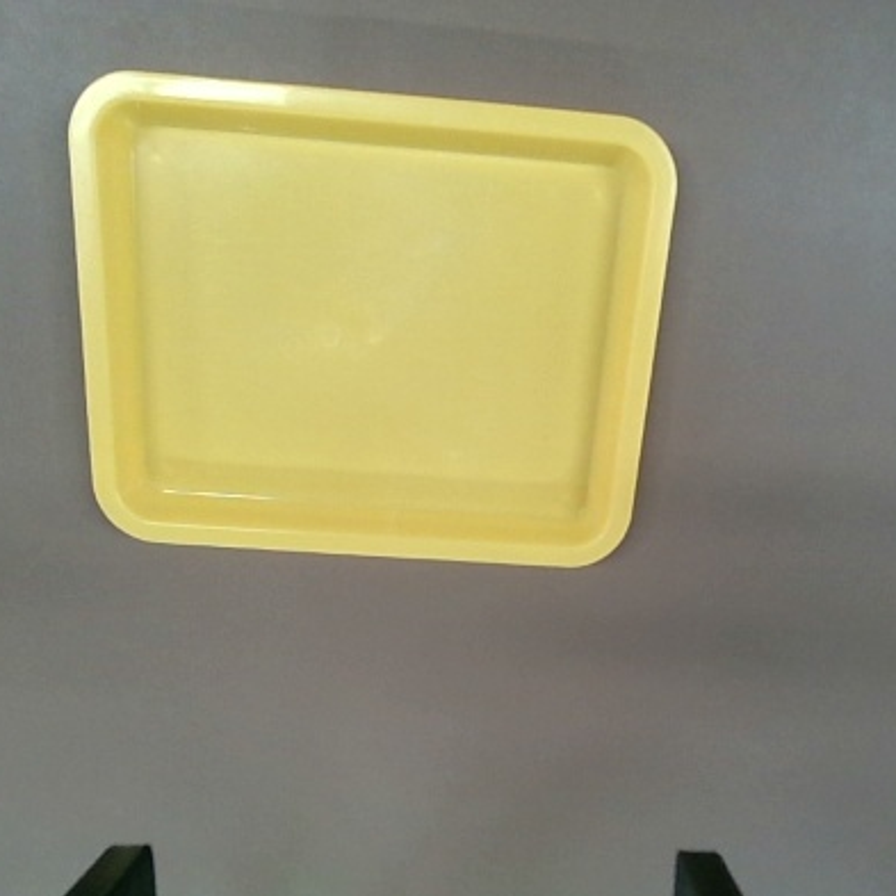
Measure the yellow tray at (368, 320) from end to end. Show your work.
Real size ≈ 33.2 cm
Edge pixels: (81, 301), (653, 351)
Size in the image = √((653 − 81)² + (351 − 301)²) = 574 px
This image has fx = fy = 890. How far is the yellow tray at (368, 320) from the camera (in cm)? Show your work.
Distance from the camera = focal length × real size / size in the image = 890 × 33.2 / 574 = 51.5 cm
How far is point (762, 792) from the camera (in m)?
0.662
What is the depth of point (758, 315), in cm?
54.3
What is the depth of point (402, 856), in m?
0.671
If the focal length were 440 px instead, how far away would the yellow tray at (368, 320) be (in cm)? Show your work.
Distance from the camera = focal length × real size / size in the image = 440 × 33.2 / 574 = 25.4 cm
